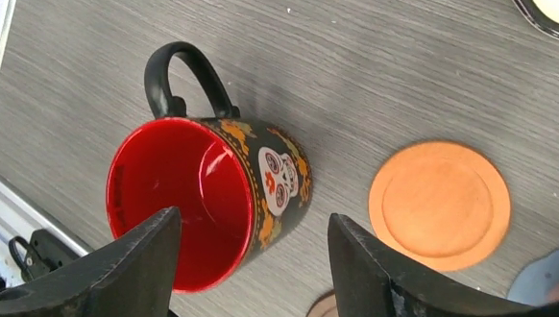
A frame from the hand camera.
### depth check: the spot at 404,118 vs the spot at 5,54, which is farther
the spot at 5,54

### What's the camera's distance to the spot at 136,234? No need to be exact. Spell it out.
one hundred fourteen millimetres

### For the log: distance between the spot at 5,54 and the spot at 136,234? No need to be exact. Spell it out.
four hundred thirty-seven millimetres

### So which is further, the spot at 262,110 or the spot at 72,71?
the spot at 72,71

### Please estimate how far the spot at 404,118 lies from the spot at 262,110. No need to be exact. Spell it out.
one hundred eight millimetres

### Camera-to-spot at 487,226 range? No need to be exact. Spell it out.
two hundred seventy-five millimetres

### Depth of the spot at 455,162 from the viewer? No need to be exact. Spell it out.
two hundred seventy-nine millimetres

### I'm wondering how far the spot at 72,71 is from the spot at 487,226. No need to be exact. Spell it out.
three hundred eighty-eight millimetres

